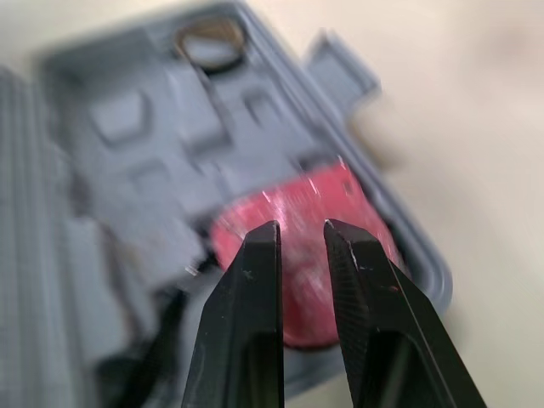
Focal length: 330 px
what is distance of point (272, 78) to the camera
169 mm
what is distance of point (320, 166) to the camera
139 mm
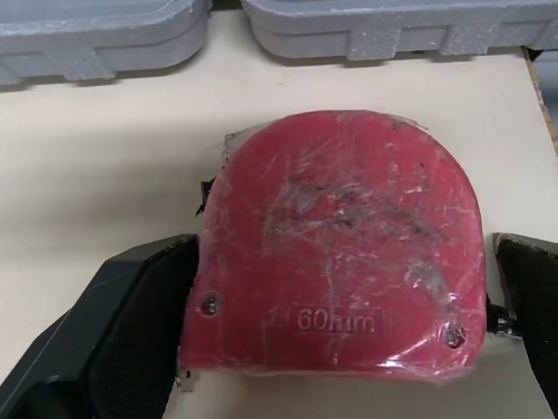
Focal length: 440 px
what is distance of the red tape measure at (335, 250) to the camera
81 mm
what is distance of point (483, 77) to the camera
115 mm
